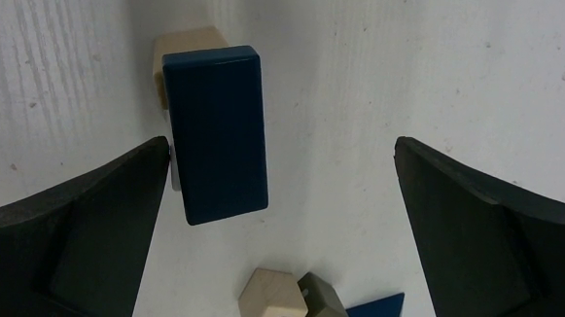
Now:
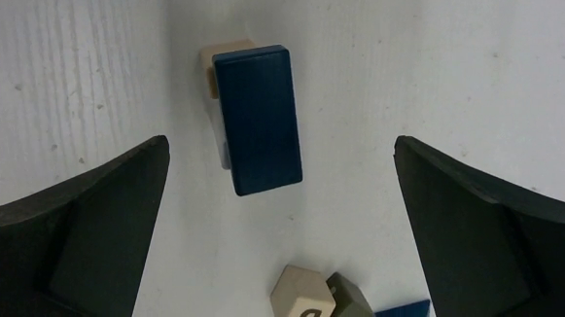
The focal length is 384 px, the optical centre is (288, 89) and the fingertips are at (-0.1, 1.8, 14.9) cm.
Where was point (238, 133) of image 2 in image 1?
[191, 153]
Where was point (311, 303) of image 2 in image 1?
[282, 311]
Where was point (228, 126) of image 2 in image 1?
[178, 145]
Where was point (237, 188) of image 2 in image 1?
[189, 216]
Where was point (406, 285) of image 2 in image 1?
[381, 280]
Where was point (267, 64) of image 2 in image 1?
[230, 72]
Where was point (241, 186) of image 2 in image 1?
[194, 213]
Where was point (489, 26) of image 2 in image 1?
[485, 14]
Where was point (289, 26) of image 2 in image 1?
[261, 10]
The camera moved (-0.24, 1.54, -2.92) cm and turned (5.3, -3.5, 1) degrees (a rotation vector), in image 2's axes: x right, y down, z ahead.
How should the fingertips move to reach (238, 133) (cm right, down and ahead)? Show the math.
Same point in image 1: (191, 153)
Lens distortion: small
Without the rotation = (191, 153) rotated by (-5.3, 3.5, -1) degrees = (215, 191)
Disparity in y = 191 - 133 = 58 px
Pixels from centre = 191 - 89 = 102 px
Depth = (focal length × move down - pixels from centre × move ahead) / disparity = (384 × 1.54 - 102 × (-2.92)) / 58 = (591.36 - (-297.84)) / 58 = 889.2 / 58 = 15.3 cm
Right of the camera = (x - centre x) × depth / focal length = (238 - 288) × 15.3 / 384 = -2.0 cm
Down from the camera = (y - centre y) × depth / focal length = (133 - 89) × 15.3 / 384 = 1.8 cm
Offset = (right, down, depth) - fingertips = (-2.0, 1.8, 15.3) - (-0.1, 1.8, 14.9) = (-1.9, 0.0, 0.4) cm
Between the fingers? yes
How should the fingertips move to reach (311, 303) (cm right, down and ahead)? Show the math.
Same point in image 1: (282, 311)
Lens distortion: small
Without the rotation = (282, 311) rotated by (-5.3, 3.5, -1) degrees = (310, 361)
Disparity in y = 361 - 303 = 58 px
Pixels from centre = 361 - 89 = 272 px
Depth = (focal length × move down - pixels from centre × move ahead) / disparity = (384 × 1.54 - 272 × (-2.92)) / 58 = (591.36 - (-794.24)) / 58 = 1385.6 / 58 = 23.9 cm
Right of the camera = (x - centre x) × depth / focal length = (311 - 288) × 23.9 / 384 = 1.4 cm
Down from the camera = (y - centre y) × depth / focal length = (303 - 89) × 23.9 / 384 = 13.3 cm
Offset = (right, down, depth) - fingertips = (1.4, 13.3, 23.9) - (-0.1, 1.8, 14.9) = (1.5, 11.5, 9.0) cm
Between the fingers? no
